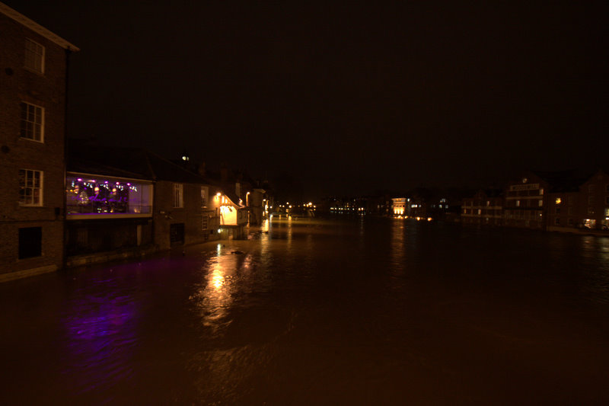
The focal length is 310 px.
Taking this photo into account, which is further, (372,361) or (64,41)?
(64,41)

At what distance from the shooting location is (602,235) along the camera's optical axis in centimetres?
4619

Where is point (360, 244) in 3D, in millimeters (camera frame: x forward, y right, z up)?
(32594, 5904, -4337)

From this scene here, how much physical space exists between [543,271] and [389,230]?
35473 millimetres

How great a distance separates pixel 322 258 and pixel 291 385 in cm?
1639

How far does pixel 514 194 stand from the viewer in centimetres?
6756

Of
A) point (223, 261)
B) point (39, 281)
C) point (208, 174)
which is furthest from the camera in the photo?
point (208, 174)

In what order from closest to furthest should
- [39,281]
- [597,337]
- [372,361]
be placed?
[372,361] → [597,337] → [39,281]

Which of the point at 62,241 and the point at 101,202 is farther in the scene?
the point at 101,202

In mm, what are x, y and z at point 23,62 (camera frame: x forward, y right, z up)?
(13930, -12650, 6316)

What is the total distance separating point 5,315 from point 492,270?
2398cm

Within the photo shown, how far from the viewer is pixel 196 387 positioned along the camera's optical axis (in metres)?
6.11

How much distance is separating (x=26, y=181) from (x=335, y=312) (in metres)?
15.0

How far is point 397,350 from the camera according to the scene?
806cm

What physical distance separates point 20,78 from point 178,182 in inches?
455

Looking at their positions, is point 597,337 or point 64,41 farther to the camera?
point 64,41

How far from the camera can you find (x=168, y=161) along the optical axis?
2711 centimetres

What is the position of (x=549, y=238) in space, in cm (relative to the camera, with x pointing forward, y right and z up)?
(4481, 3550, -508)

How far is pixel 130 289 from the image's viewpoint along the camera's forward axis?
42.5 feet

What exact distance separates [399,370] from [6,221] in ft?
53.7

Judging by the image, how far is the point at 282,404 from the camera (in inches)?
224

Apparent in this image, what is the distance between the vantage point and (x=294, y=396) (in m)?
5.93

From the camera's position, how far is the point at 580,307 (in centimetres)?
1239
